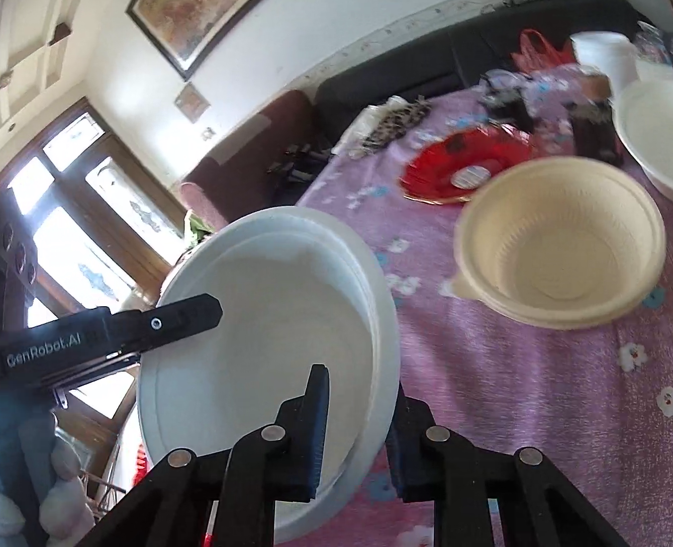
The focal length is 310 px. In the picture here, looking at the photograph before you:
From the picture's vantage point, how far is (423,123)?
0.501m

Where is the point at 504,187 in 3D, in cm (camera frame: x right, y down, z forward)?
(12.8, -6.8, 20.5)

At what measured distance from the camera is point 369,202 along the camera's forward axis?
1.318 feet

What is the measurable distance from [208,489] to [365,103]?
64.66 inches

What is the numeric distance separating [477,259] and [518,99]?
257mm

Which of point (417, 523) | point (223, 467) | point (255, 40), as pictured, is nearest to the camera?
point (223, 467)

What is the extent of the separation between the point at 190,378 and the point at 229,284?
0.059m

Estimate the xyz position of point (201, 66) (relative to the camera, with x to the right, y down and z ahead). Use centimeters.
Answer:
(-100.7, -153.9, 174.2)

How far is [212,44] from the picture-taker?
1565 millimetres

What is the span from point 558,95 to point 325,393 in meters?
0.513

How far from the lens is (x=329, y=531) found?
14.5 cm

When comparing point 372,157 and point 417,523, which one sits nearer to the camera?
point 417,523

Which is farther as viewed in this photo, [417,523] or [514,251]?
[514,251]

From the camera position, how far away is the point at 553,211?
0.196 meters

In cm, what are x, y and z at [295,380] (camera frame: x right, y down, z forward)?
(-2.1, 5.5, 15.2)

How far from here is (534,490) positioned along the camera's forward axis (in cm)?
4.6

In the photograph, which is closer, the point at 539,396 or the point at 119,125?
the point at 539,396

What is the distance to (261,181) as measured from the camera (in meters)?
1.425

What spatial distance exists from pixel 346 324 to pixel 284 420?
0.065 m

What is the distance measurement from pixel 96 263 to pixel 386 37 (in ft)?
9.888

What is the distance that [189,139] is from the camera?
94.06 inches

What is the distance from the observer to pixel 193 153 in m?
2.511

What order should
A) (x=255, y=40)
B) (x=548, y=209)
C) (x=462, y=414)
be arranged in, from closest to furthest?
(x=462, y=414) → (x=548, y=209) → (x=255, y=40)
